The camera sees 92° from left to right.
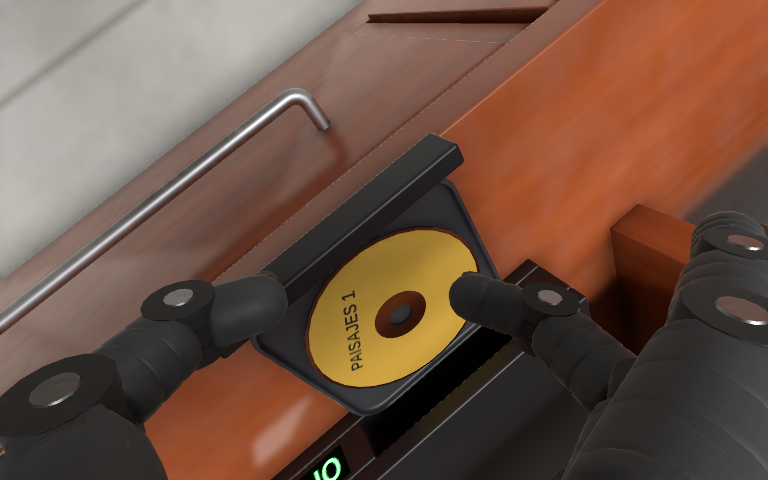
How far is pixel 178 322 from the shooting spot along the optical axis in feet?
0.326

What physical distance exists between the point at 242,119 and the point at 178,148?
0.168m

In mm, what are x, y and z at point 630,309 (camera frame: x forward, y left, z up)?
(399, -264, -74)

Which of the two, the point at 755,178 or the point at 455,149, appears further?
the point at 755,178

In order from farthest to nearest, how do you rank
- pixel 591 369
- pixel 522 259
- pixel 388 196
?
pixel 522 259, pixel 388 196, pixel 591 369

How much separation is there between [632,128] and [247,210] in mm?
293

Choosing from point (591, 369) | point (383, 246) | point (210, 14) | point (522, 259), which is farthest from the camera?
point (210, 14)

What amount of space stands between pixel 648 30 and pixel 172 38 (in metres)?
0.549

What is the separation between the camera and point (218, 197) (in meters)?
0.314

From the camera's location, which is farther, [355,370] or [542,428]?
[542,428]

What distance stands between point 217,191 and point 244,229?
0.314 feet

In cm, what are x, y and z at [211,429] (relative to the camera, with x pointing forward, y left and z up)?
(23.3, 10.8, -11.8)

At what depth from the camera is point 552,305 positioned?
10.4cm

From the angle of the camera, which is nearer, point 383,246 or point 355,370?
point 383,246

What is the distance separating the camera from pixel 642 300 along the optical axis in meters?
0.367

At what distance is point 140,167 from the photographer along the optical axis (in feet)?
1.840

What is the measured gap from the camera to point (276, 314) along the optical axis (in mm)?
115

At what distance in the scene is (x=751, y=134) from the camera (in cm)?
36.8

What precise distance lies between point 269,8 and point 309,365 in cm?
53.5

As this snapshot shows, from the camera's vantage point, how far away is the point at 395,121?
0.247 meters

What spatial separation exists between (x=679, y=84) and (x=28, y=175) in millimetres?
742

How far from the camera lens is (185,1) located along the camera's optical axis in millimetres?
497

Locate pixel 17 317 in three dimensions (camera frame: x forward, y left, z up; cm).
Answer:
(26.2, 25.7, -5.4)
